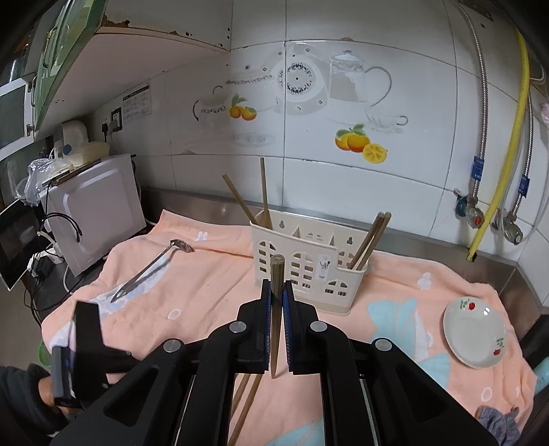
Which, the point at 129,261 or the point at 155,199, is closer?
the point at 129,261

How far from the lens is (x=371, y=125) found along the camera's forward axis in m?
0.310

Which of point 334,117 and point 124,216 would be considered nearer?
point 334,117

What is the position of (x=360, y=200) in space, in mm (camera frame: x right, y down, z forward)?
(170, -65, 386)

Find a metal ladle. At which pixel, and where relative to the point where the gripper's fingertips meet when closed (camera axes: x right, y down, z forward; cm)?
(182, 245), offset (-21.9, -0.8, 34.4)

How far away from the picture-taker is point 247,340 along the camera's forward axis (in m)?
0.074

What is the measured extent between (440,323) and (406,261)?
15.3 centimetres

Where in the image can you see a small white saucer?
(476, 332)

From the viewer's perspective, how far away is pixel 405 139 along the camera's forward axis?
0.966 feet

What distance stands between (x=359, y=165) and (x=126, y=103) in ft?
2.385

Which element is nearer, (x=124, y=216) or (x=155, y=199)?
(x=124, y=216)

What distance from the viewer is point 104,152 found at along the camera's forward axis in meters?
0.511

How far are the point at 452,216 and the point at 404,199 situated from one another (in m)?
0.120

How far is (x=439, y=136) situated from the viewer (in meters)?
0.259

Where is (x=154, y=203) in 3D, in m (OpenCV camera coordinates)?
(-0.376, -0.096, 0.591)

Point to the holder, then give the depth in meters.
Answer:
(308, 268), 0.319 meters

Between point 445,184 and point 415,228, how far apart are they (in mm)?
113

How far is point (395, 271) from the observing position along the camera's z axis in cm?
38.2

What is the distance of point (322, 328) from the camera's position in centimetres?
7.9

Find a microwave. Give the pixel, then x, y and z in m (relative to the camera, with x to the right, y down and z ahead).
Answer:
[92, 219], at (-0.468, -0.037, 0.397)

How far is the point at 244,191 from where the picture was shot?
0.480 meters
